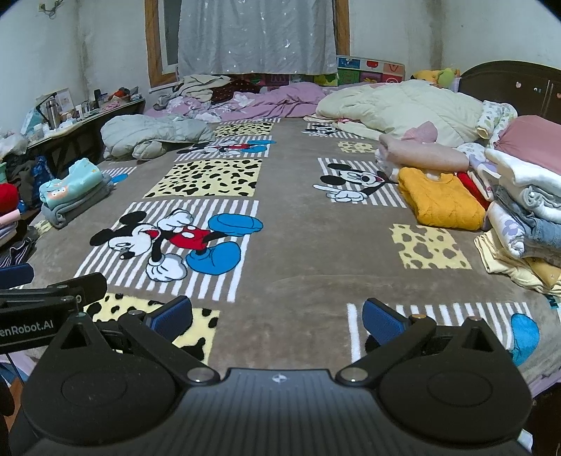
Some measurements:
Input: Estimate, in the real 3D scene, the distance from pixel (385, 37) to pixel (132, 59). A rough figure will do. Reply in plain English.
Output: Around 2.0 m, point to point.
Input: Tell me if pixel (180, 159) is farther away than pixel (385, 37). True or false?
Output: False
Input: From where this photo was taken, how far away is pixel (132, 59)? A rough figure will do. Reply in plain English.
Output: Looks like 1.6 m.
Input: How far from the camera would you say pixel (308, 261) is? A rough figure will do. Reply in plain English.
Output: Maybe 0.4 m.
